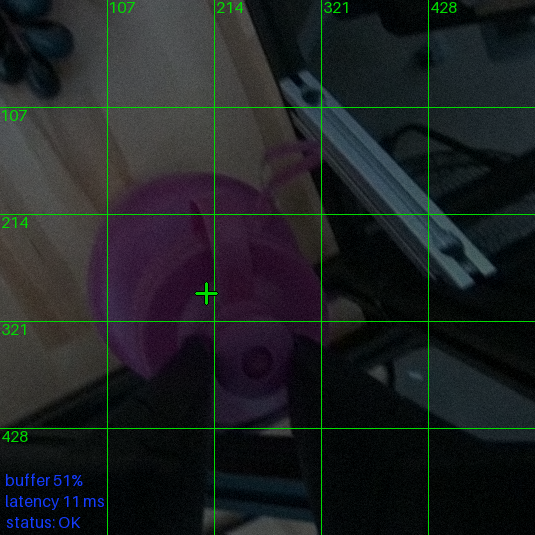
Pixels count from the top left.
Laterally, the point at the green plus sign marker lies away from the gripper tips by 1.0 cm left.
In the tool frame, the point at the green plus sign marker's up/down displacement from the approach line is 1.2 cm up.
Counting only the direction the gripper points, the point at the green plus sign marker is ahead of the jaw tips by 0.6 cm.
